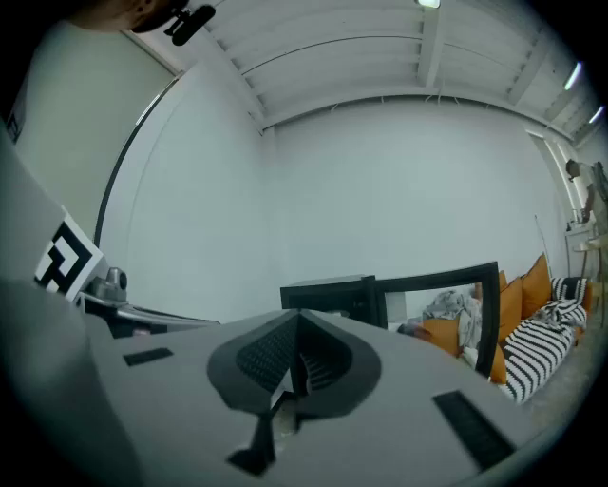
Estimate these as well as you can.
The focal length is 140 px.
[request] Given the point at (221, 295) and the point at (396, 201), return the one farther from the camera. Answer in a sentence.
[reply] Comparing the point at (396, 201) and the point at (221, 295), the more distant object is the point at (396, 201).
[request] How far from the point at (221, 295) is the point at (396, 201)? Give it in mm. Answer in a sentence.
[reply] From the point at (396, 201) to the point at (221, 295) it is 1295 millimetres.
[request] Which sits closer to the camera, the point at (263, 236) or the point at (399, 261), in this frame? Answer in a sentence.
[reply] Of the point at (263, 236) and the point at (399, 261), the shallower in depth is the point at (399, 261).
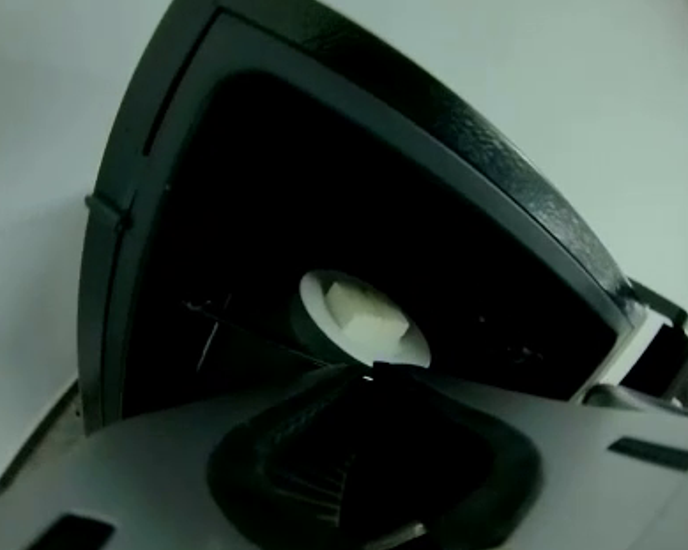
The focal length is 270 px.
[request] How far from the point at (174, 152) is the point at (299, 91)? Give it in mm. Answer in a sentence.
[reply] From the point at (299, 91) to the point at (174, 152) it is 48 millimetres.
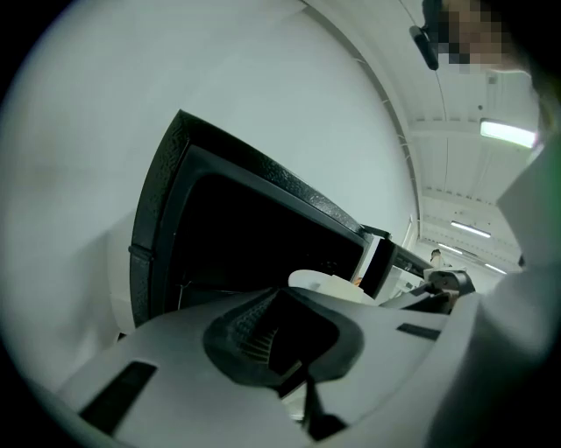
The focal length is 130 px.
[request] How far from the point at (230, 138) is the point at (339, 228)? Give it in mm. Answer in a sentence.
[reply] From the point at (339, 228) to the point at (230, 138) it is 169 millimetres.
